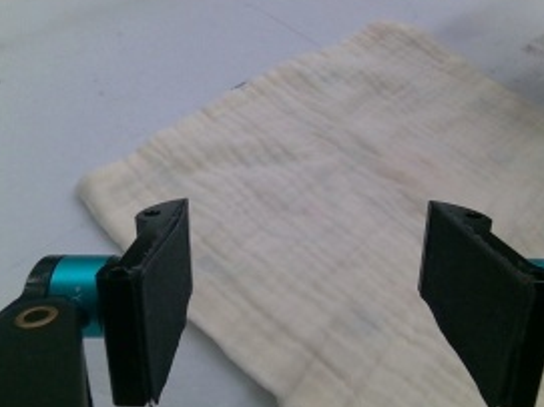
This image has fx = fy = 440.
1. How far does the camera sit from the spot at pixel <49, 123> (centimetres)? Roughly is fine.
It's 23 centimetres away.
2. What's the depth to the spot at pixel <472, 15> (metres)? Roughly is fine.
The camera is 0.40 metres from the spot at pixel <472, 15>.
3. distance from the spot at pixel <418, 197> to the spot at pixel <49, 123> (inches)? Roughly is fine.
Approximately 8 inches.
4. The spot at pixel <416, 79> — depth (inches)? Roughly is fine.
Around 13 inches.
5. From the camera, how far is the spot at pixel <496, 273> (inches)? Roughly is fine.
Somewhere near 3 inches.
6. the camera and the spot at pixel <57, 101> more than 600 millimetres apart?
No
